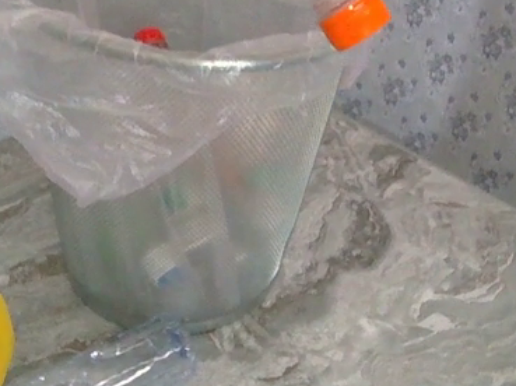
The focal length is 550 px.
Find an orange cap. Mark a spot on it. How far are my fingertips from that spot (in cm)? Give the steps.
Where the fingertips would meet: pixel (283, 323), depth ≈ 9.3 cm
Orange cap: pixel (357, 18), depth ≈ 24.8 cm
Ahead = object depth - fingertip depth = 24.8 - 9.3 = 15.5 cm
Right of the fingertips ≈ 3.6 cm
Down from the fingertips ≈ -7.9 cm
Total distance = √(ahead² + right² + down²) = √(15.5² + 3.6² + (-7.9)²) = 17.8 cm
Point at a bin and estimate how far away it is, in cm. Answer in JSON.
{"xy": [169, 200], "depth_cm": 37.0}
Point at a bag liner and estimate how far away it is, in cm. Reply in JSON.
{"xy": [30, 83], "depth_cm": 30.3}
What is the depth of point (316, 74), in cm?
34.0
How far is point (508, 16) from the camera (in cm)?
68.3
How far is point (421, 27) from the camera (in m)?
0.77
